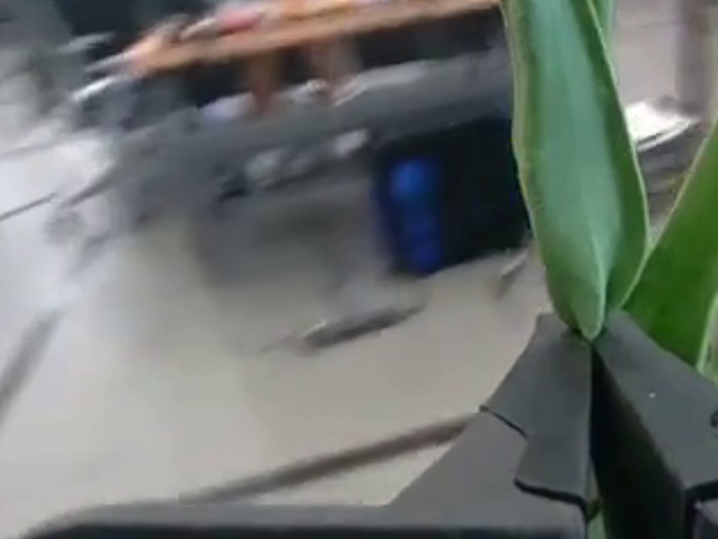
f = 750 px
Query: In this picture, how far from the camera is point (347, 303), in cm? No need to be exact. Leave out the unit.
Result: 254
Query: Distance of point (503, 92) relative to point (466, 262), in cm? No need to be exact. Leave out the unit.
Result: 60
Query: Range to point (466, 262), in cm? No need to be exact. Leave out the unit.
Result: 258
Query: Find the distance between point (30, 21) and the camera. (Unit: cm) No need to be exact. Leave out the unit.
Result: 341
